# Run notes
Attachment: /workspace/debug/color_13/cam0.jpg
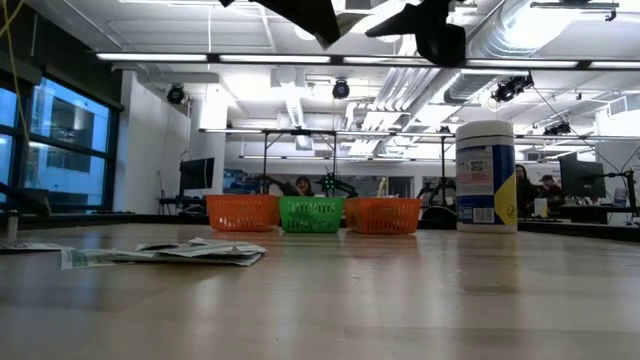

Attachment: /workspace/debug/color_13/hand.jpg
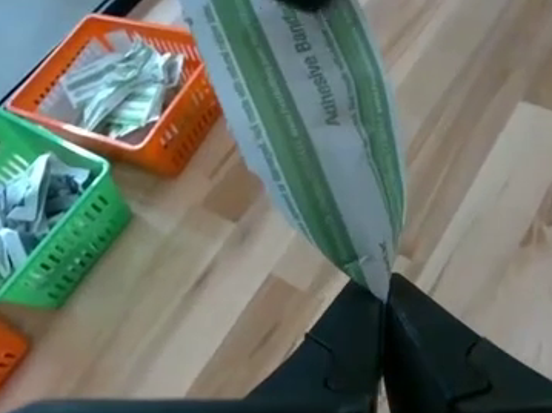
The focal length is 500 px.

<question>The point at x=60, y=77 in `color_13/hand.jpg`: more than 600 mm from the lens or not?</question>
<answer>no</answer>
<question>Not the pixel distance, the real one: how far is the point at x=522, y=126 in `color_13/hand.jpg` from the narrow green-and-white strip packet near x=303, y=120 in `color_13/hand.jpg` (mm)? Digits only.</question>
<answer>289</answer>
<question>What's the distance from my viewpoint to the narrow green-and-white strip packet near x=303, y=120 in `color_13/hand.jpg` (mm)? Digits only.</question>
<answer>91</answer>
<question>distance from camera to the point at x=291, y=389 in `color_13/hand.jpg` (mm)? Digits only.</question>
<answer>59</answer>
